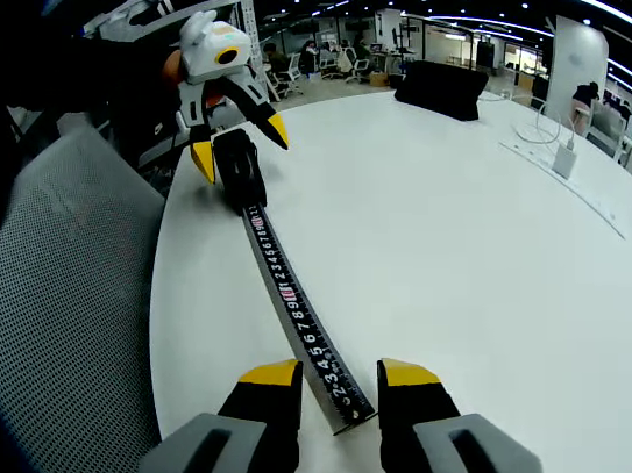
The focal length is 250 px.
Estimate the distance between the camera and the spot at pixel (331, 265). Maybe 20.3 centimeters.
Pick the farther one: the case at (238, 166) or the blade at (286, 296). The case.
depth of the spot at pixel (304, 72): It's about 436.2 centimeters away.
